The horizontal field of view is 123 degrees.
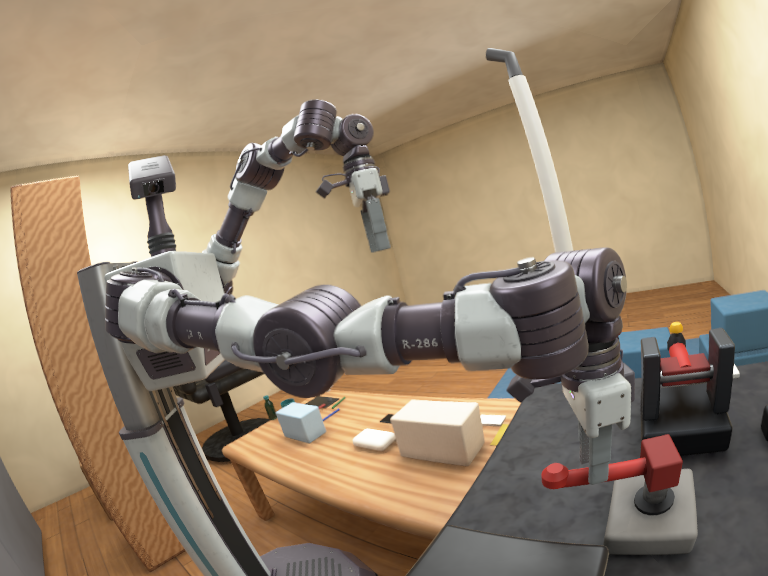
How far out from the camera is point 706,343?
136.2cm

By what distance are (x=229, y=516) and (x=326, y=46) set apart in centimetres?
256.8

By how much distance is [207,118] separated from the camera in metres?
2.500

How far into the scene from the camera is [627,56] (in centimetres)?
259.1

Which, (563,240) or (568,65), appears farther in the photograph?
(568,65)

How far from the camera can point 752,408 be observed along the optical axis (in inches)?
14.74

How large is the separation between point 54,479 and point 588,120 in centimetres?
629.6

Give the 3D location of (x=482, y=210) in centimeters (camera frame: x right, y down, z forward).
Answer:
(129.7, -102.1, 453.3)

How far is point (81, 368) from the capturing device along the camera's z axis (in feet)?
3.589

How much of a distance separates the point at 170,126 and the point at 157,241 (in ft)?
8.079

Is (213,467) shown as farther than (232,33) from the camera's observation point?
Yes

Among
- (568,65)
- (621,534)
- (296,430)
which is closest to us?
(621,534)

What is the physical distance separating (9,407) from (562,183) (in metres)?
5.845

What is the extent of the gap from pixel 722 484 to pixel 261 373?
8.278 feet

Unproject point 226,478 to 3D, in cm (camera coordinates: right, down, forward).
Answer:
(-102.4, 123.9, 195.2)

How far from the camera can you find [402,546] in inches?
46.83

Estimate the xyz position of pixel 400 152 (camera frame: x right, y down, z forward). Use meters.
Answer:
(0.243, -1.993, 5.022)

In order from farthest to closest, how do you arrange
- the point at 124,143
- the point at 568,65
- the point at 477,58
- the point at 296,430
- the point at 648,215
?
the point at 648,215, the point at 568,65, the point at 477,58, the point at 124,143, the point at 296,430

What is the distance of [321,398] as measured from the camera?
1842 millimetres

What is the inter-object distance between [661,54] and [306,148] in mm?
4279

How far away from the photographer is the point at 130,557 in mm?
1151

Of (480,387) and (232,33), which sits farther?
(480,387)

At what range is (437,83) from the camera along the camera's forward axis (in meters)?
3.034
